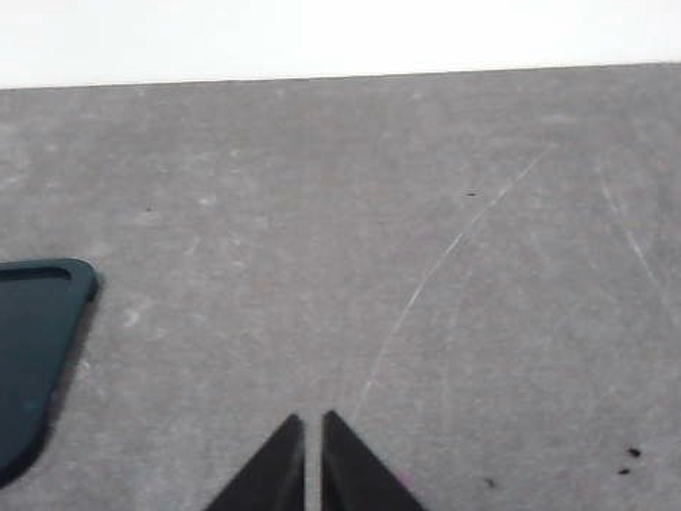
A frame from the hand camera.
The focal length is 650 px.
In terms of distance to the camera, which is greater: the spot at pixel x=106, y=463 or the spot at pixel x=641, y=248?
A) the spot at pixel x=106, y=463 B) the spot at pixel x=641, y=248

B)

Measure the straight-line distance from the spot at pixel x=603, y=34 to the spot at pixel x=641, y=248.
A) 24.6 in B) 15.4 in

B)

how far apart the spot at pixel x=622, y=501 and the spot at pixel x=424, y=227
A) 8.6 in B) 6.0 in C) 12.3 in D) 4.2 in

A)

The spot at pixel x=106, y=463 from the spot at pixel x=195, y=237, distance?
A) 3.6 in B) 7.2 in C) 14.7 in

B)

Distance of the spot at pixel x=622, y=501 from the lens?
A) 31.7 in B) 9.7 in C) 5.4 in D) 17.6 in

B)

